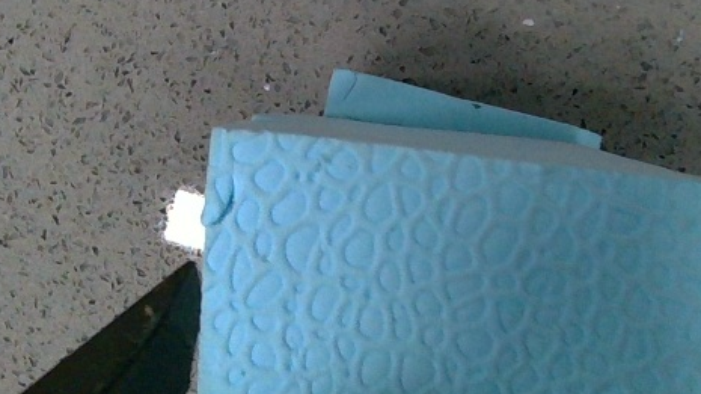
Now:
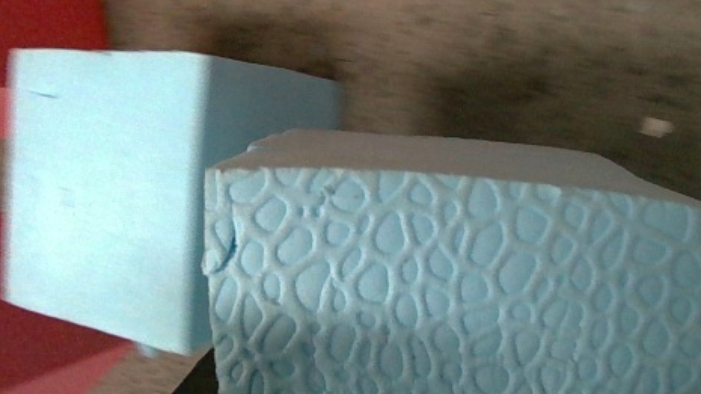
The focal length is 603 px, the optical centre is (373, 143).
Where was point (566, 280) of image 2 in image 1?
moved
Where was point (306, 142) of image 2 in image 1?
moved
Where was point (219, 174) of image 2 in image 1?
moved
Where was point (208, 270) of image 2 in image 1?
moved
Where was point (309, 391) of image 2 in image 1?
moved
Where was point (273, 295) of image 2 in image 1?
moved
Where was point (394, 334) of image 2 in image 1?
moved
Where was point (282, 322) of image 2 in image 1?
moved
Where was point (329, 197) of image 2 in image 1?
moved
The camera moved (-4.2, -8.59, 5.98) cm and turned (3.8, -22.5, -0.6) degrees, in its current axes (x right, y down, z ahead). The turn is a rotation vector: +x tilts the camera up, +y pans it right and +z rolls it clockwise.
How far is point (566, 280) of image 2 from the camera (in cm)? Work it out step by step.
Match in image 1: it moved, so can't triangulate
Depth by eye ≈ 6.1 cm
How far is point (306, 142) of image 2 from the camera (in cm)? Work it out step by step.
Match in image 1: it moved, so can't triangulate
Depth by eye ≈ 8.1 cm
